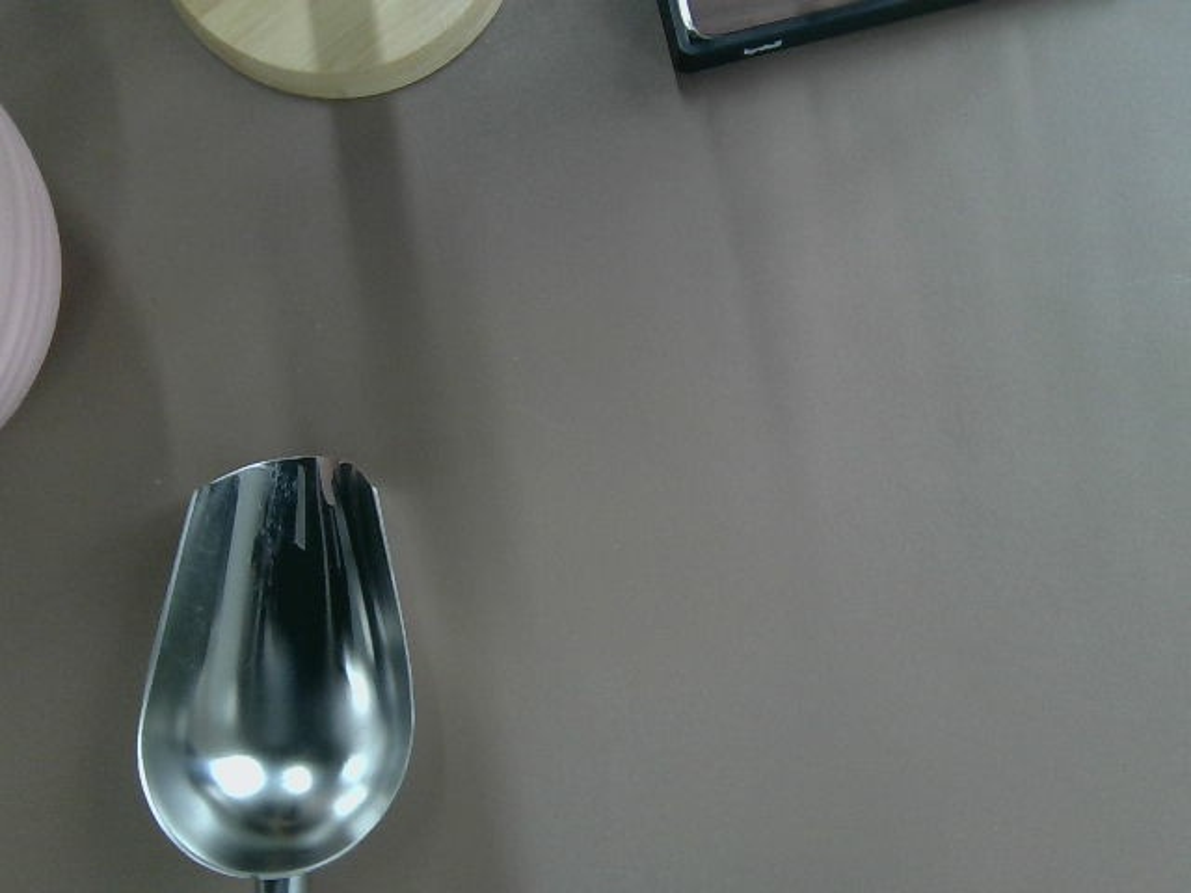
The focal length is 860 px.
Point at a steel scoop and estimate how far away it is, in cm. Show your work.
Pixel: (274, 735)
Edge pixels: (149, 675), (408, 675)
Size in pixels = 408 − 149 = 259 px
Physical size ≈ 9.3 cm
Depth = focal length × physical size / size in pixels = 860 × 9.3 / 259 = 30.9 cm
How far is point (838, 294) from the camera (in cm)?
35.4
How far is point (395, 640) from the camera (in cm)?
32.3
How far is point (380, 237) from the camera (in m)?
0.352
